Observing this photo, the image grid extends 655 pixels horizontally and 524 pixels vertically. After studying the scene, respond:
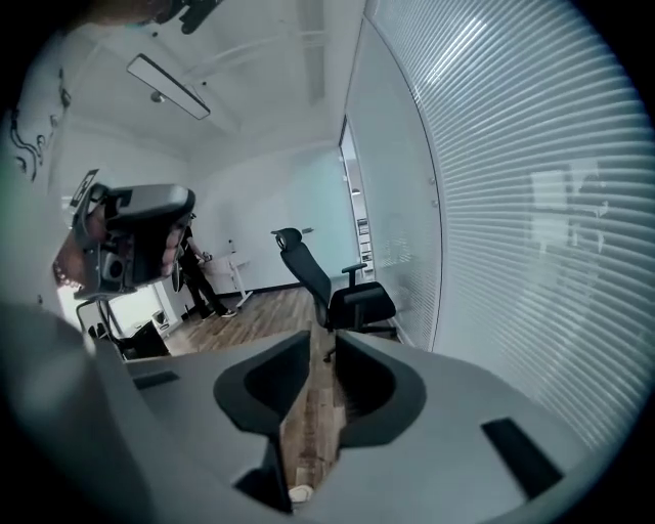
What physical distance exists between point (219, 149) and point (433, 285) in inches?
154.07

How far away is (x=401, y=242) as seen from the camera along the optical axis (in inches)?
40.27

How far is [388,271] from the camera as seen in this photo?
1.397 m

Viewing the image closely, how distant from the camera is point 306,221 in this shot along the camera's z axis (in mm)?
2676

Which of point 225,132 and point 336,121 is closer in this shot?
point 336,121

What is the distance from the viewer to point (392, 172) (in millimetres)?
914

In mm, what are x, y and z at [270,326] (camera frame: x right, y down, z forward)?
(-722, 912, 1832)

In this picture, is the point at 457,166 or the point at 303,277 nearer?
the point at 457,166

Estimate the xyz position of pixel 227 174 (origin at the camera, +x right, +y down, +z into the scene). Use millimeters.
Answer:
(-1906, -1600, 2463)

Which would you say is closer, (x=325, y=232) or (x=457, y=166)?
(x=457, y=166)

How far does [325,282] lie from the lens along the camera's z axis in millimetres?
1285

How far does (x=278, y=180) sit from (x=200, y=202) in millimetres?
1788

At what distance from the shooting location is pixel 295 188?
2.545m

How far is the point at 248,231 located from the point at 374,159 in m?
2.473

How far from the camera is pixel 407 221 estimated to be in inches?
34.69

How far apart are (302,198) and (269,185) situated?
0.650 metres

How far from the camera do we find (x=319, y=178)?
8.237 ft

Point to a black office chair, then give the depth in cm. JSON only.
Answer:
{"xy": [339, 295], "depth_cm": 139.1}
